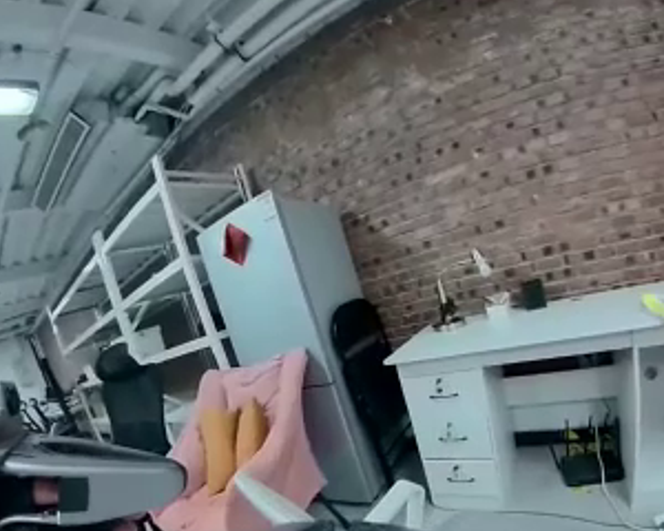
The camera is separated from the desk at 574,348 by 0.87 m.
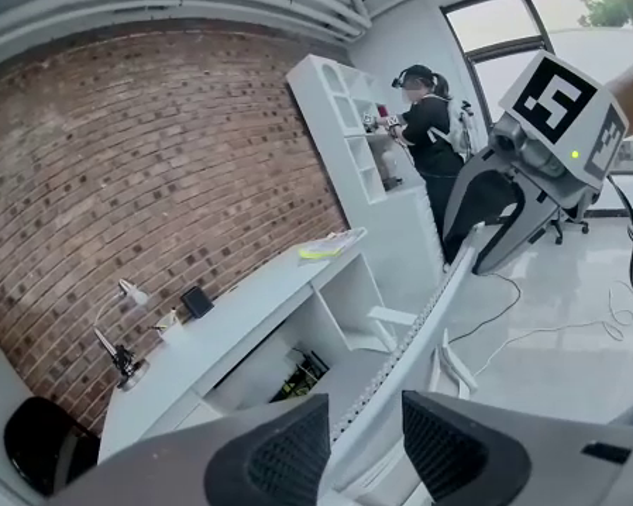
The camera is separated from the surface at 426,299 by 1.37 m.
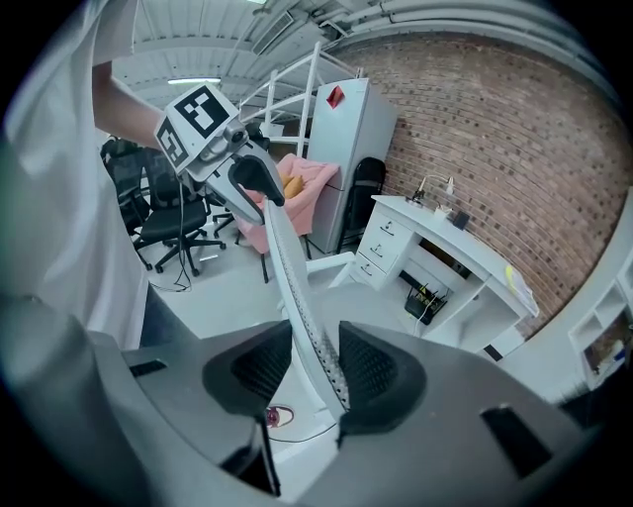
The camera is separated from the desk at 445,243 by 0.66 m.
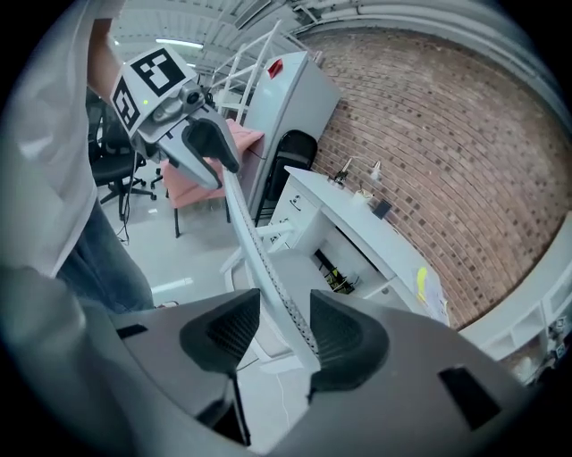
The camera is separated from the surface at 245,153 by 1.07 m.
